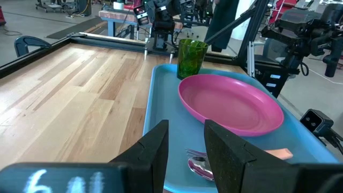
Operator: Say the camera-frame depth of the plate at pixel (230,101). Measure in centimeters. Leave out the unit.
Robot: 46.5
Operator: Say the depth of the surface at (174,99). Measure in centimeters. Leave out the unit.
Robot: 44.3
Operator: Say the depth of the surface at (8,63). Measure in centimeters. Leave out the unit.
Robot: 45.3
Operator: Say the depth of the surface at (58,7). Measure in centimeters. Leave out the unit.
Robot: 518.1
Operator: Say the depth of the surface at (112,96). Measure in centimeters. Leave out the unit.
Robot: 42.1
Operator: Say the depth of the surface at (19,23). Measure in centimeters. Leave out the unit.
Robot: 365.7
